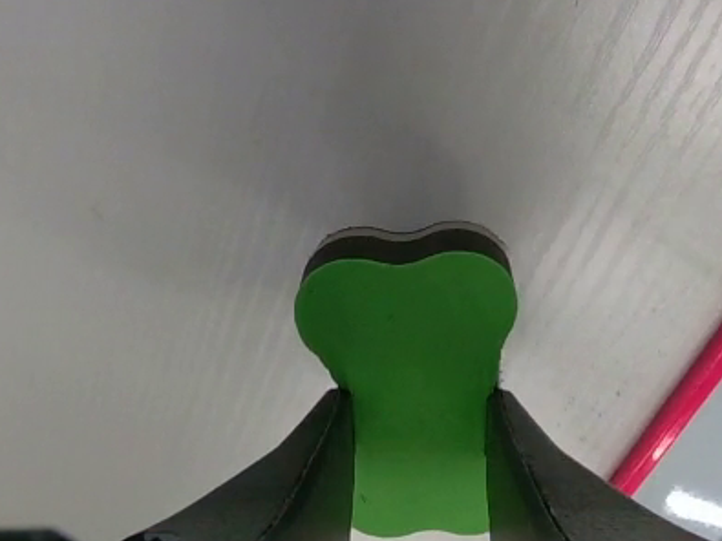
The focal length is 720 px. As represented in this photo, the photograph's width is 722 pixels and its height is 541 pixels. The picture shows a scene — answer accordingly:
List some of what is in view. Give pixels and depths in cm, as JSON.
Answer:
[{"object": "green block", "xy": [412, 355], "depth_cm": 13.8}]

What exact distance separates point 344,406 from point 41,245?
0.324ft

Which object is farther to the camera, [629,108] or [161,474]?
[161,474]

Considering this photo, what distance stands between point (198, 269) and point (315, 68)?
0.061 metres

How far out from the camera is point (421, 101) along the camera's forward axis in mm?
150

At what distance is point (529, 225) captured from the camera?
160 millimetres

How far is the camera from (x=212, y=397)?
20.6 centimetres

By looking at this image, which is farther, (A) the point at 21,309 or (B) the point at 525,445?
(A) the point at 21,309

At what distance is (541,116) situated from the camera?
5.79 inches

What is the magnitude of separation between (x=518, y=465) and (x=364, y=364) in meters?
0.048

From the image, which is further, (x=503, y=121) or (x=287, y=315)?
(x=287, y=315)

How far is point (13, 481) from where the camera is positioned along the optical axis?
24.2 centimetres

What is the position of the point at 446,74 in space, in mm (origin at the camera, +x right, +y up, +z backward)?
(18, 39, -147)

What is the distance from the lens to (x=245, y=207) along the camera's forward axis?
17.1 cm

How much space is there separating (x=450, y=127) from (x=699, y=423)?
104mm

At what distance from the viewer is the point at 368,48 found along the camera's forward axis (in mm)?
147

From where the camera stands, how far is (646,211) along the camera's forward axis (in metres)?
0.153

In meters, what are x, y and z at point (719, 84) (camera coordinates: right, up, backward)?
(0.071, 0.037, -0.137)
